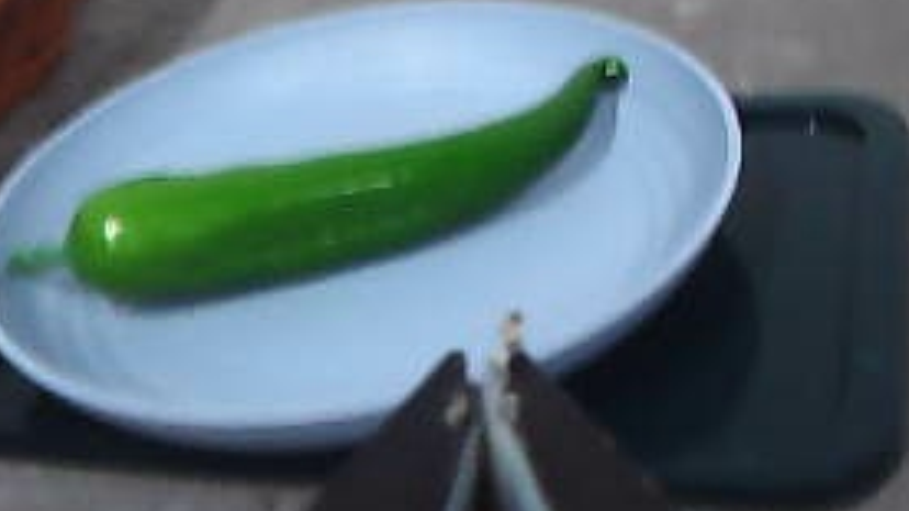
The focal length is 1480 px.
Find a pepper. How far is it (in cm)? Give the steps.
Position in the image: (153, 239)
Edges: (69, 266), (579, 133)
Apparent span = √((579 − 69)² + (266 − 133)²) = 527 px
True span ≈ 13.8 cm
Depth = focal length × true span / apparent span = 1480 × 13.8 / 527 = 38.8 cm
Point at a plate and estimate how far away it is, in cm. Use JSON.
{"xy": [301, 364], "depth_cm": 35.7}
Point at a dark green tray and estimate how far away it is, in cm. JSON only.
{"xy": [762, 390], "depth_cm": 32.8}
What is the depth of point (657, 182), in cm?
39.2
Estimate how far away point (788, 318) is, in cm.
35.0
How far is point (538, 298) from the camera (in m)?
0.366
